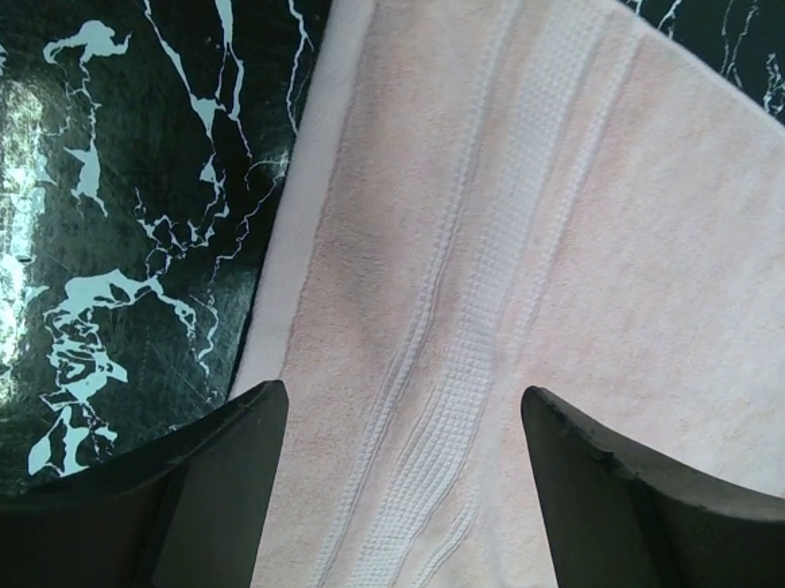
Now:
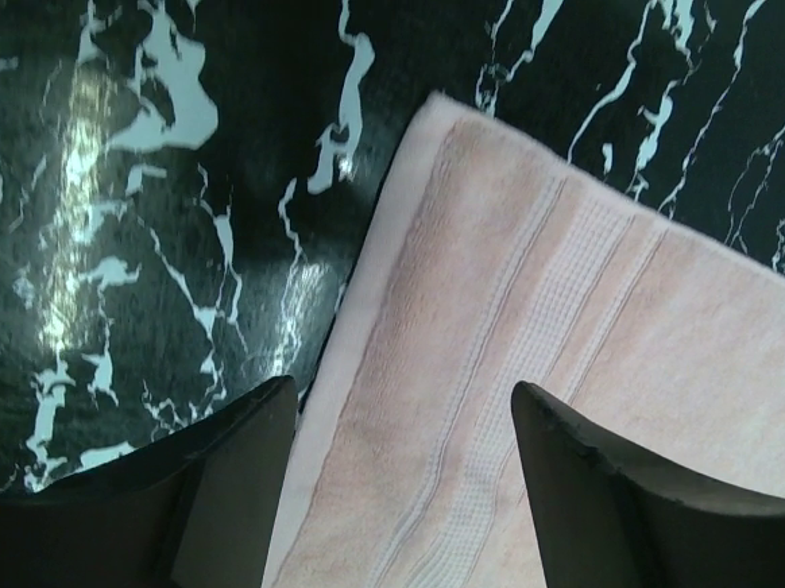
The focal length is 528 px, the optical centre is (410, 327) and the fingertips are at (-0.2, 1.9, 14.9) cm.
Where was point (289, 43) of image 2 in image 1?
out of view
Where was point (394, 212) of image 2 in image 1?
out of view
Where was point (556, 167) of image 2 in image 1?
out of view
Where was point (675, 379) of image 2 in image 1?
[663, 219]
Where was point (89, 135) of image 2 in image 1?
out of view
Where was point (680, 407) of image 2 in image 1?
[670, 255]
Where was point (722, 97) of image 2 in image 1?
out of view
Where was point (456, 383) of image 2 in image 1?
[447, 200]
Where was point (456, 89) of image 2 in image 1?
out of view
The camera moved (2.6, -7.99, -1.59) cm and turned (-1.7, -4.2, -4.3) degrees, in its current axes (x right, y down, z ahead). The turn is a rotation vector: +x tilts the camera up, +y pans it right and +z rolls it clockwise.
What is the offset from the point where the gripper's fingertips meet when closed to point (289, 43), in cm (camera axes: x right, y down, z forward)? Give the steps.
In image 1: out of view, so can't triangulate
Estimated depth ≈ 16.3 cm
Right of the camera = (x − centre x) × depth ÷ focal length = (289 − 410) × 16.3 ÷ 528 = -3.7 cm
Down from the camera = (y − centre y) × depth ÷ focal length = (43 − 327) × 16.3 ÷ 528 = -8.8 cm
Offset = (right, down, depth) − fingertips = (-3.7, -8.8, 16.3) − (-0.2, 1.9, 14.9) = (-3.5, -10.7, 1.4) cm
If I closed now, would that point be between the fingertips? no
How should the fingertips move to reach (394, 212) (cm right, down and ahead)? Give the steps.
In image 1: out of view, so can't triangulate
Estimated depth ≈ 19.8 cm
Right of the camera = (x − centre x) × depth ÷ focal length = (394 − 410) × 19.8 ÷ 528 = -0.6 cm
Down from the camera = (y − centre y) × depth ÷ focal length = (212 − 327) × 19.8 ÷ 528 = -4.3 cm
Offset = (right, down, depth) − fingertips = (-0.6, -4.3, 19.8) − (-0.2, 1.9, 14.9) = (-0.4, -6.2, 4.9) cm
If I closed now, would that point be between the fingertips? no
